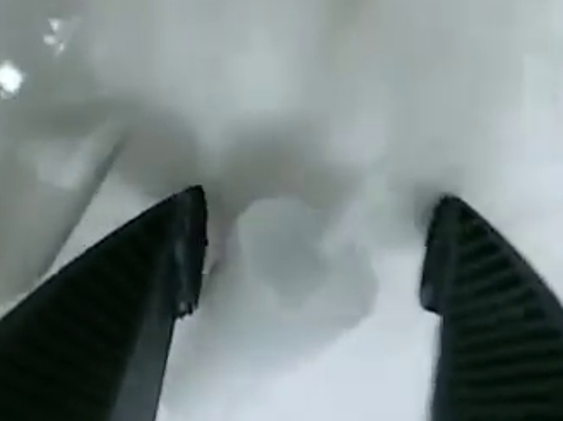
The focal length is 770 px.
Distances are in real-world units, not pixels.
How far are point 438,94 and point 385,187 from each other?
1.8 cm

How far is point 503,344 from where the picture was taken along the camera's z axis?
0.327 ft

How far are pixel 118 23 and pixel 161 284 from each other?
4.0cm

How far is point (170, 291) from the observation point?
0.392ft

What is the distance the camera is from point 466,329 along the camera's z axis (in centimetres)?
10.2

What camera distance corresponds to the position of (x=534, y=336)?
101mm

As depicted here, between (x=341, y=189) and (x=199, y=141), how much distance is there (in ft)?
0.08

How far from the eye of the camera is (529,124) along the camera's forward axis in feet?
0.40

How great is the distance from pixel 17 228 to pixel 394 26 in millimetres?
71

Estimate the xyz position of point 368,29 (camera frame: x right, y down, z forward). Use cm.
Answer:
(1.3, -2.7, 11.5)

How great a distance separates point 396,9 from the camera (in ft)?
0.37

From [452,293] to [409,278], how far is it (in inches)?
1.22

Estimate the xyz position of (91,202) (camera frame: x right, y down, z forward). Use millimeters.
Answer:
(-33, -1, 132)

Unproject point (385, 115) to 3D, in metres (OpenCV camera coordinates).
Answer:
(0.017, -0.015, 0.123)

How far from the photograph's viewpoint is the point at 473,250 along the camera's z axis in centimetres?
11.7

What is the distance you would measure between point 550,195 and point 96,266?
0.07 metres

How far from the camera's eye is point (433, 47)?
0.12 m

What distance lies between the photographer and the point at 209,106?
0.400 ft
